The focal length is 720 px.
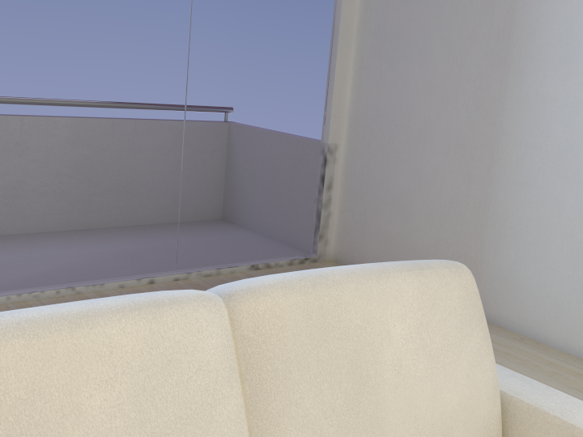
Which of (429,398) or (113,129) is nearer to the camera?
(429,398)

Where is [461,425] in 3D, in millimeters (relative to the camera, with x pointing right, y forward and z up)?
(343, 1440, -416)

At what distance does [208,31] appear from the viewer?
3837 mm

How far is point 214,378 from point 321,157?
11.5ft

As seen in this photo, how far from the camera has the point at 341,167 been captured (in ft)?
15.1

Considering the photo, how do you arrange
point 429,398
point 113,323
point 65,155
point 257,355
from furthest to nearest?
point 65,155
point 429,398
point 257,355
point 113,323

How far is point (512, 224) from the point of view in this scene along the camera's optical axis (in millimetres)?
3624

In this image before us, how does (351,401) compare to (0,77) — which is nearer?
(351,401)

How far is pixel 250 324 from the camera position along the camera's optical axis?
1.20 metres

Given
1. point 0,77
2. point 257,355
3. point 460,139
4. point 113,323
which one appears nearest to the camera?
point 113,323

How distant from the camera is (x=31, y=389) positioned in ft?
3.11

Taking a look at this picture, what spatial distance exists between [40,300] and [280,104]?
5.66 feet

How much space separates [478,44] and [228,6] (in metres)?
1.35

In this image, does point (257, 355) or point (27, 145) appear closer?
point (257, 355)

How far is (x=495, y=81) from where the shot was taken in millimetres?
3650

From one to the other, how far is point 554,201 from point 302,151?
1594mm

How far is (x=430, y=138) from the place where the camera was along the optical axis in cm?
401

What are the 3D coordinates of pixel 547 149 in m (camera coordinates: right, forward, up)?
(1.24, 3.44, 0.34)

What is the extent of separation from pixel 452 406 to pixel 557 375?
1.95m

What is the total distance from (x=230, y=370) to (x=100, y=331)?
0.23 meters

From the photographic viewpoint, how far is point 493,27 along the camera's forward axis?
3.64 metres

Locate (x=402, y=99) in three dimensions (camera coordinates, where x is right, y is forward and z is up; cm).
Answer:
(65, 416, 69)

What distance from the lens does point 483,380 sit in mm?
1503
